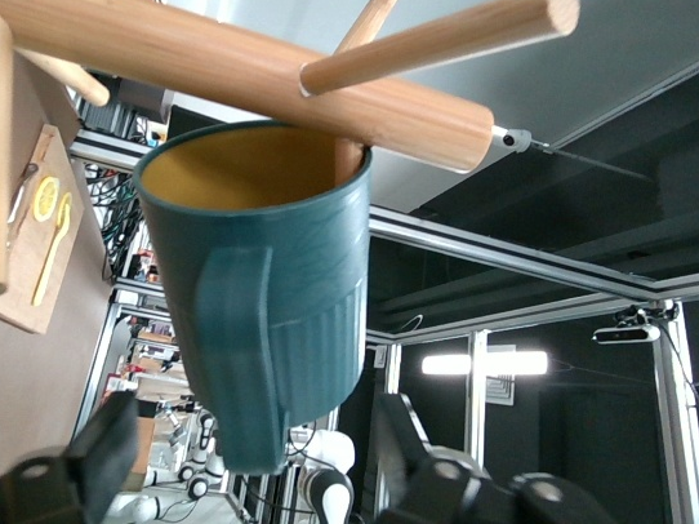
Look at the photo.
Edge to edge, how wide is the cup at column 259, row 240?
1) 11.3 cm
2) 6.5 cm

2)

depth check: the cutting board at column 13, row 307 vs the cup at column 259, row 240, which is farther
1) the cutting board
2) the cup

1)

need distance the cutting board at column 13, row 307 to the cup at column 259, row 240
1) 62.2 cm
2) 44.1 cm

1)

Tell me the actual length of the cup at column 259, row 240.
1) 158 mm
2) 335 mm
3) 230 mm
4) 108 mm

4)

